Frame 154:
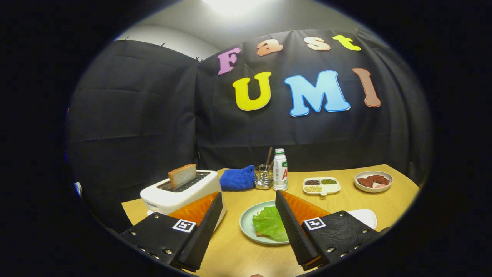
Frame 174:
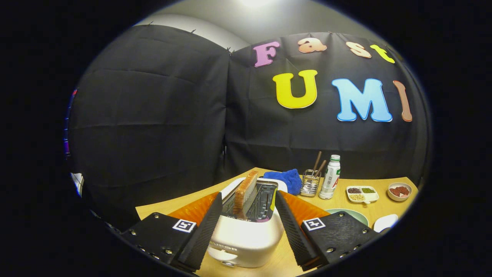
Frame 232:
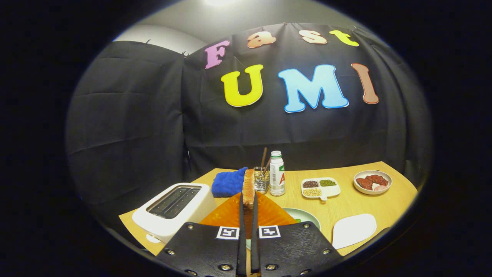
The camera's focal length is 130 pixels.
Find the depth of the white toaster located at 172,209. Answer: 6.9 inches
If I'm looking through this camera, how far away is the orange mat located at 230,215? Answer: 3.5 inches
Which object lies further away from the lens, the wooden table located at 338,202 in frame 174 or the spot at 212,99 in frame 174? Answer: the spot at 212,99 in frame 174
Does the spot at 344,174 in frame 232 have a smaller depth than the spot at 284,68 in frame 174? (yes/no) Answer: yes
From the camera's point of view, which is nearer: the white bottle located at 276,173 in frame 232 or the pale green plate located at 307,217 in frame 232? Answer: the pale green plate
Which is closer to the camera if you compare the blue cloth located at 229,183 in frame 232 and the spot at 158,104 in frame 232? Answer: the blue cloth located at 229,183 in frame 232
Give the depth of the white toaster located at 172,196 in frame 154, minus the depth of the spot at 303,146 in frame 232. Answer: -18.0 inches
